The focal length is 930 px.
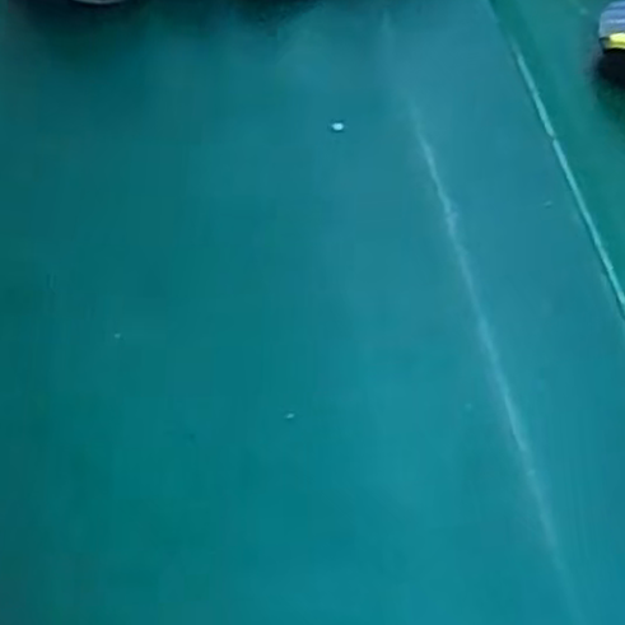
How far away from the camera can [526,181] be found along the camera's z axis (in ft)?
1.17

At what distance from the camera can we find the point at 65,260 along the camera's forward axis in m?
0.35

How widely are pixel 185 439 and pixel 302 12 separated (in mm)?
213

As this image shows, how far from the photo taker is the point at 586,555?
11.00 inches

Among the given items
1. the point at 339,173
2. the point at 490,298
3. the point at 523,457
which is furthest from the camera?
the point at 339,173

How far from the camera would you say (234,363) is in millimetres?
323

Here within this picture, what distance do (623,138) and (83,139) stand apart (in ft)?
0.74

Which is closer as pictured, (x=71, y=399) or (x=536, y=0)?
(x=71, y=399)

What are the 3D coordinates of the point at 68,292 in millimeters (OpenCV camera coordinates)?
(-90, -7, 345)

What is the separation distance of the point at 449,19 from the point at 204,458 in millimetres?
229

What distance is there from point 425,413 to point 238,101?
16.4 centimetres

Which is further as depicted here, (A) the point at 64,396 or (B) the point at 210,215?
(B) the point at 210,215

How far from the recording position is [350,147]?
37.8cm

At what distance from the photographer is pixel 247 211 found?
363 millimetres

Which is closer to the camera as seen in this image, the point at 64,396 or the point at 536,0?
the point at 64,396

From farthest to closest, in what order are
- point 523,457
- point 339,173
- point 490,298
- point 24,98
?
1. point 24,98
2. point 339,173
3. point 490,298
4. point 523,457

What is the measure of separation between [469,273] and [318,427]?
82 mm

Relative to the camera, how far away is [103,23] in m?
0.42

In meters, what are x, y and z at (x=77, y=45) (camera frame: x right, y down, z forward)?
(-0.106, -0.121, 0.424)

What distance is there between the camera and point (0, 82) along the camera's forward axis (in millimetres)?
423

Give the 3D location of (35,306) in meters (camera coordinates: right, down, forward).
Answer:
(-0.102, -0.002, 0.343)

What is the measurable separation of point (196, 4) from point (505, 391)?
0.759 ft

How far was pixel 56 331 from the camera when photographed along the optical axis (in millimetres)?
336
